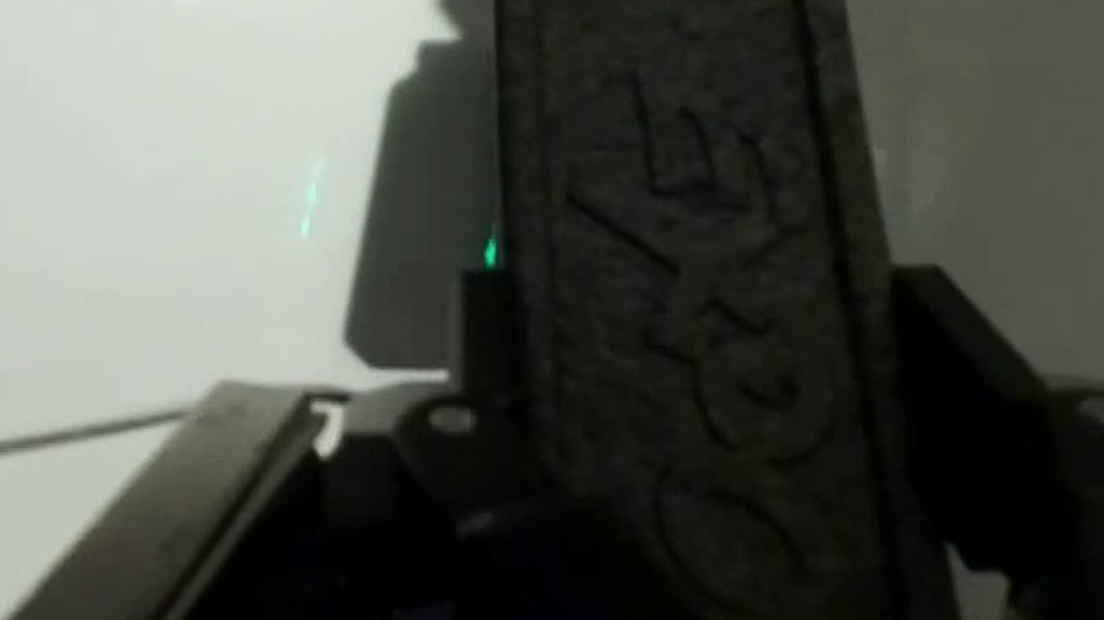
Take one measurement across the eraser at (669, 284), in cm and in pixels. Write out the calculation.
Actual size ≈ 4.9 cm
Edge pixels: (517, 313), (886, 245)
Size in pixels = sqrt((886 - 517)^2 + (313 - 245)^2) = 375 px
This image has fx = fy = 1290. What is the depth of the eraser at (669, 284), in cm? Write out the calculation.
Distance from the camera = focal length * actual size / size in pixels = 1290 * 4.9 / 375 = 16.9 cm
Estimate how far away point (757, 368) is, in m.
0.162
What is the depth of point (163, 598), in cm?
9.6
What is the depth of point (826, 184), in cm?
17.1
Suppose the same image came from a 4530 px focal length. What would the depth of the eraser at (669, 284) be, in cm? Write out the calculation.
Distance from the camera = focal length * actual size / size in pixels = 4530 * 4.9 / 375 = 59.2 cm
